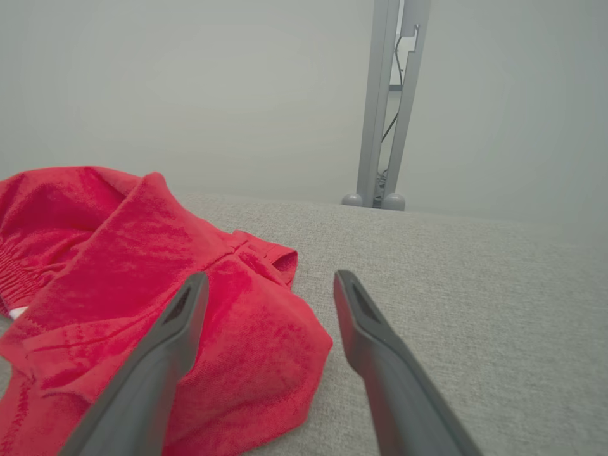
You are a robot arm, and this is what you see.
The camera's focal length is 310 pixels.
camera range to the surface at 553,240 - 0.272 m
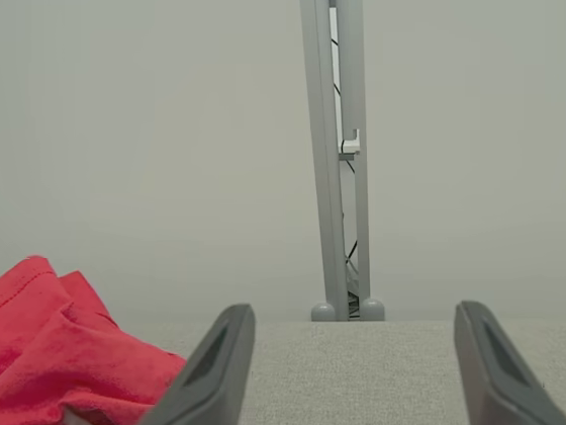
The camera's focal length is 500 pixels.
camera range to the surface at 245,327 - 0.099 m
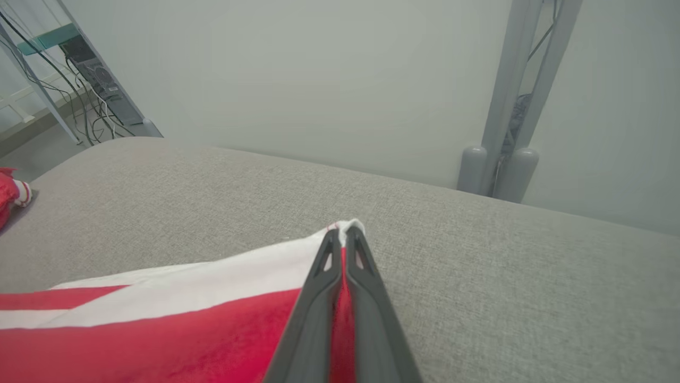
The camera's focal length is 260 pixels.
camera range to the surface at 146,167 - 0.383 m
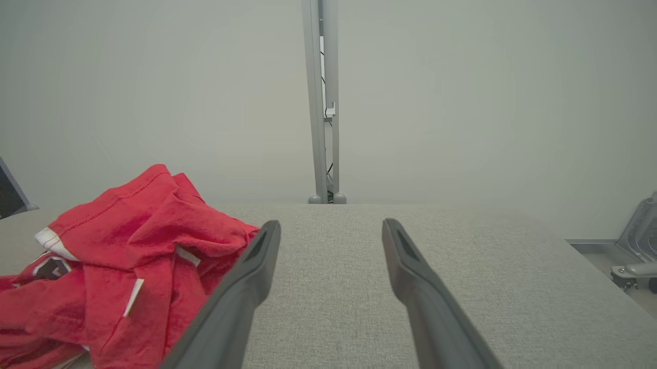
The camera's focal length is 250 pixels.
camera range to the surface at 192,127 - 0.684 m
